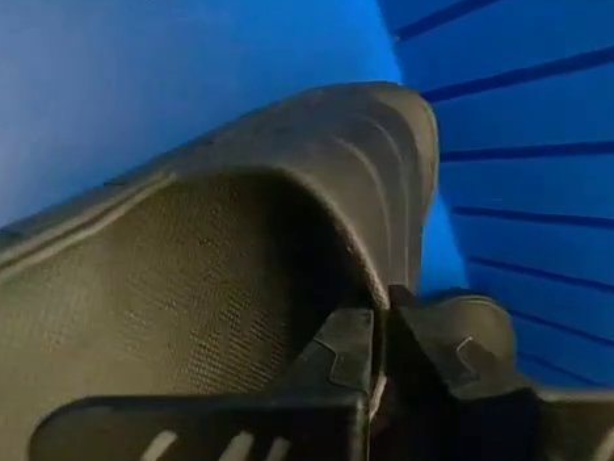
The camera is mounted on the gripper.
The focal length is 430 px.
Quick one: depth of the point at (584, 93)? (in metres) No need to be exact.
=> approx. 0.14 m
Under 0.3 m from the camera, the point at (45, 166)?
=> yep
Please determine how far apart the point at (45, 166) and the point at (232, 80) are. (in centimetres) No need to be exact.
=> approx. 7 cm
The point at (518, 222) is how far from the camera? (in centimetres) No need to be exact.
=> approx. 20 cm
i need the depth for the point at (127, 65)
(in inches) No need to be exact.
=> approx. 6 in
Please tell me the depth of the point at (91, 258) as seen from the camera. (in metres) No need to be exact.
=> approx. 0.14 m
